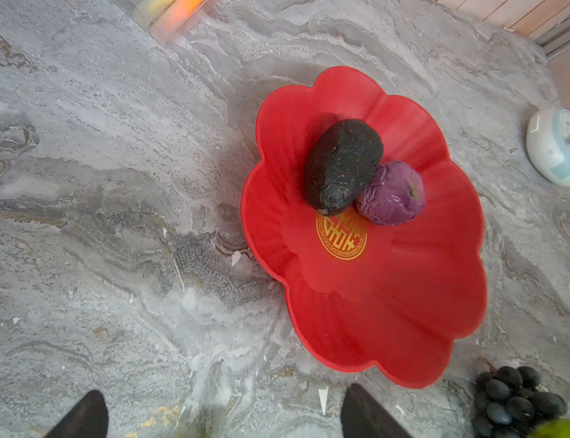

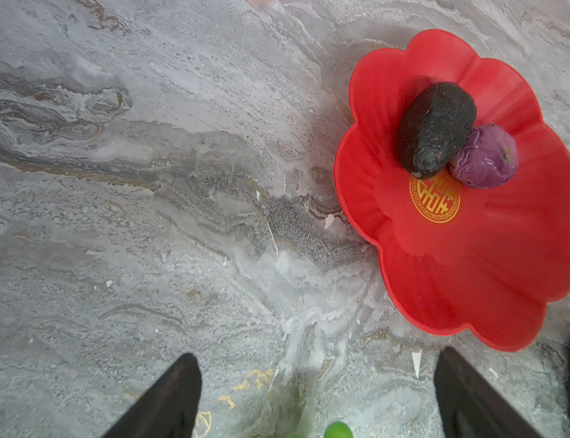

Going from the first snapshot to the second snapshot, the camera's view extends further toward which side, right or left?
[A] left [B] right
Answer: A
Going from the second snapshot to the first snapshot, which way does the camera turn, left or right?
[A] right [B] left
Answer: A
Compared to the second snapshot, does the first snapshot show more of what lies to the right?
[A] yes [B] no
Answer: A
